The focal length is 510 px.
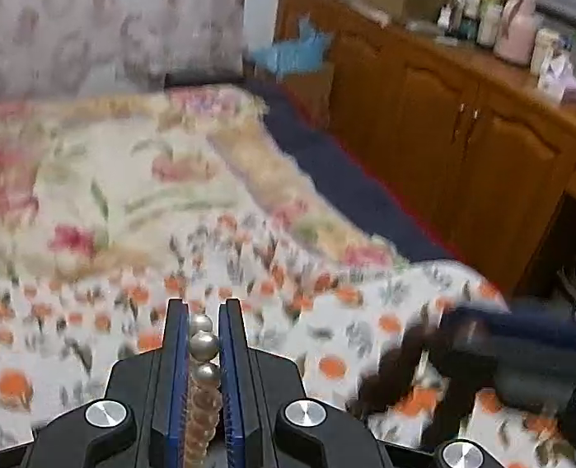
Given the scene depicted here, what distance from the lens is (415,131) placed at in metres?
1.686

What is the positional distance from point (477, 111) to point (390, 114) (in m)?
0.381

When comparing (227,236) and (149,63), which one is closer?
(227,236)

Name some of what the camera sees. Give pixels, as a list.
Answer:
- pearl necklace (201, 399)

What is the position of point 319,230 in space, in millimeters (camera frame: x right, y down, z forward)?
(61, -7, 985)

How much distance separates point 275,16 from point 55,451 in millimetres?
2395

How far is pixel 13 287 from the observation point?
26.71 inches

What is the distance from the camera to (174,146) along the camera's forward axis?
3.890ft

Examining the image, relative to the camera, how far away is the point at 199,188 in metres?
1.050

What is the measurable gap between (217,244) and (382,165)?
1.186 m

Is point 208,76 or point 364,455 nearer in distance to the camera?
point 364,455

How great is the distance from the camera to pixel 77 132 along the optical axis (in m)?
1.142

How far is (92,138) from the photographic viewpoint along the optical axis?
1.130 metres

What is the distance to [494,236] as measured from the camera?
1.499 m

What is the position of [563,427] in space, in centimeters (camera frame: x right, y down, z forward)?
(7.5, 5.2, 11.4)

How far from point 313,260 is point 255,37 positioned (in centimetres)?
166.4

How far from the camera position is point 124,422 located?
7.6cm

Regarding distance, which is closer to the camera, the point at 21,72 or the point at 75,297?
the point at 75,297
